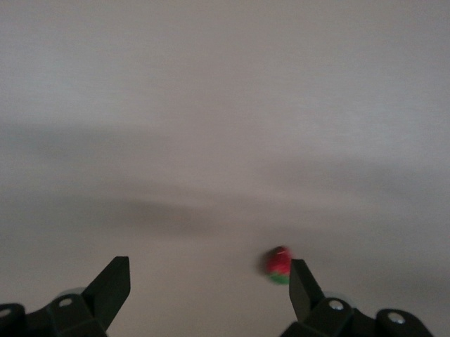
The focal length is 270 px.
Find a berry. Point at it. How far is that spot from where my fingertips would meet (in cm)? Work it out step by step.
Where the fingertips would meet: pixel (210, 274), depth ≈ 16.4 cm
Berry: pixel (279, 265), depth ≈ 28.1 cm
Forward = object depth - fingertip depth = 28.1 - 16.4 = 11.7 cm
Right of the fingertips ≈ 6.4 cm
Down from the fingertips ≈ 3.5 cm
Straight-line distance = sqrt(forward^2 + right^2 + down^2) = sqrt(11.7^2 + 6.4^2 + 3.5^2) = 13.8 cm
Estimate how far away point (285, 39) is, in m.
0.258
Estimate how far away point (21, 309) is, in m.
0.100
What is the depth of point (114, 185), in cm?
27.4
